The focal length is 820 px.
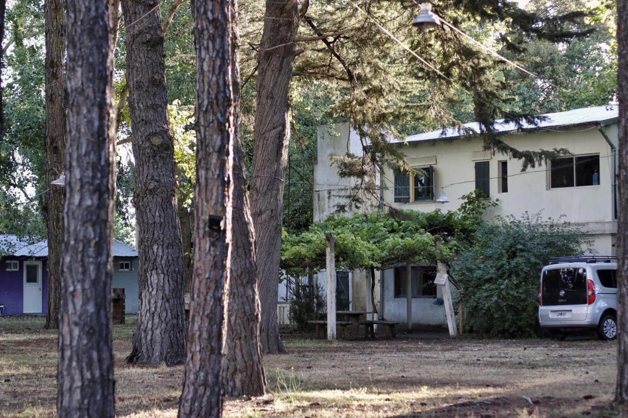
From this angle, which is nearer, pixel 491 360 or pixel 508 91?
pixel 491 360

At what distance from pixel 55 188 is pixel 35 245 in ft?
68.6

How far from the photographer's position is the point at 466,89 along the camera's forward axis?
56.6ft

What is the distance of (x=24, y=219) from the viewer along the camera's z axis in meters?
38.0

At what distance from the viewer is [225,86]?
6727mm

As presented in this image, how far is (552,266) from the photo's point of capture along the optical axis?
70.4 feet

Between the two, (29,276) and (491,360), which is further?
(29,276)

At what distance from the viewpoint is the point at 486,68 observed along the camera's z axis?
1689cm

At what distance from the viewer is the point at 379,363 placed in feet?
47.1

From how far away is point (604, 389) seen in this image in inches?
384

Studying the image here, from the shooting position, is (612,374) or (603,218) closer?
(612,374)

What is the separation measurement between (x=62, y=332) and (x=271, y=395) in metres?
4.01

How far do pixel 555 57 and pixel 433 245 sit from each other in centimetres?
2561

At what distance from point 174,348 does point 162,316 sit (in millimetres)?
575

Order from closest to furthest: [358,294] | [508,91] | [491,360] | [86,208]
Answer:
1. [86,208]
2. [491,360]
3. [508,91]
4. [358,294]

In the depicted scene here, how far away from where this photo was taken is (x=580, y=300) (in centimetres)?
2095

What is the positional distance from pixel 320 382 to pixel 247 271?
229cm

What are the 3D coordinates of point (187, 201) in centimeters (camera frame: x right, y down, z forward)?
(-426, -25, 2758)

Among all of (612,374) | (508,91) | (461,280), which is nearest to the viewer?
(612,374)

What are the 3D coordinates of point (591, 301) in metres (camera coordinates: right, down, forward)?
(7.03, 2.34, 20.73)

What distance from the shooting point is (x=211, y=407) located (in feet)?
21.3

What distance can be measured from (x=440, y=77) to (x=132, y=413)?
1159 cm

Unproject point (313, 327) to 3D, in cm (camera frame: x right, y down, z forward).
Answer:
(-1, 374, 2586)
